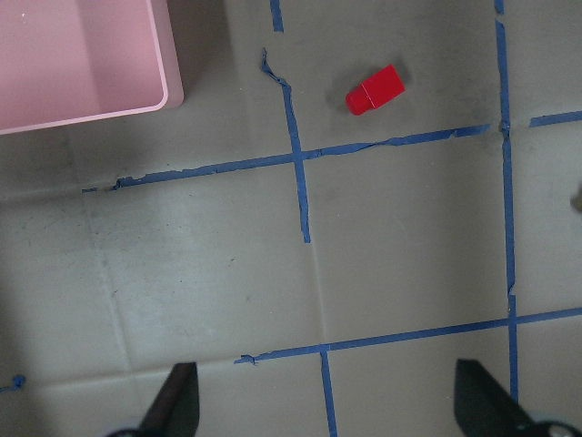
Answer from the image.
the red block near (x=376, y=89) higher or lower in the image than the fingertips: Higher
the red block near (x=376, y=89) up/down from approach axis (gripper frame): Up 6.3 inches
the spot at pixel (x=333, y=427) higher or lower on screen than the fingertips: Lower
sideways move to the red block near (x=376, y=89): Right 2.9 inches
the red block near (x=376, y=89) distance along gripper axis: 11.6 inches
